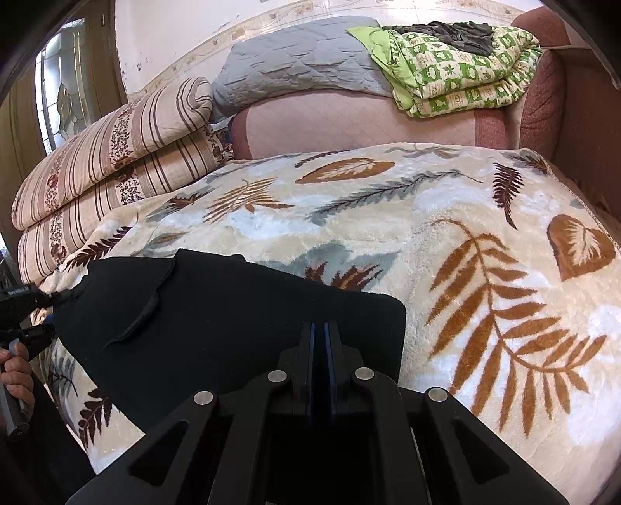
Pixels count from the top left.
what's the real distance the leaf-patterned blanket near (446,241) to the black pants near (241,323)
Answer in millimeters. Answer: ~149 mm.
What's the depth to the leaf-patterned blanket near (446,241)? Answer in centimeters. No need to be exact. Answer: ~15 cm.
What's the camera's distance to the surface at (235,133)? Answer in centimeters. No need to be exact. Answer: ~64 cm.
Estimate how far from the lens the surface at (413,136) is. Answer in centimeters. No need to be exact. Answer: ~47 cm.
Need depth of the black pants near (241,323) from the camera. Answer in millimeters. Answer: ~140 mm.
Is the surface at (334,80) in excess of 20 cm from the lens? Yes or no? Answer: Yes.
